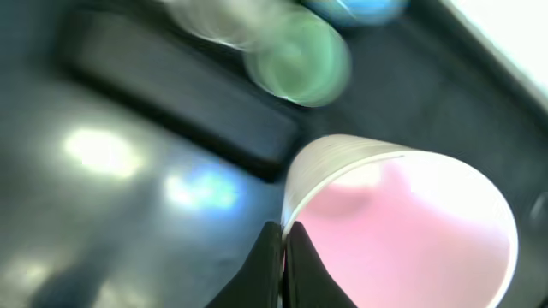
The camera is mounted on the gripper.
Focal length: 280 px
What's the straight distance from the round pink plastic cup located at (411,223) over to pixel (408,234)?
0.2 in or so.
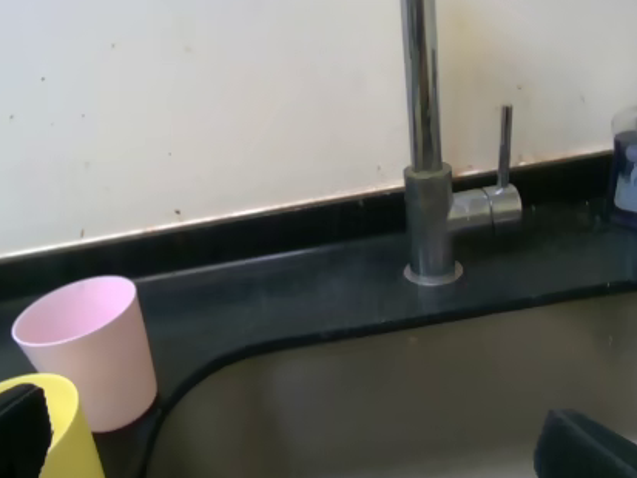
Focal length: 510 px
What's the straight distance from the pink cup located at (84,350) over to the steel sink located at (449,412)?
10.6 in or so.
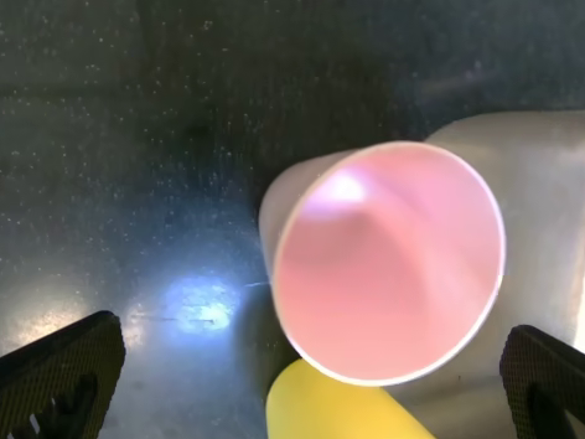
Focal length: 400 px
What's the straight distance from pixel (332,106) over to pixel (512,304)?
6.6 in or so.
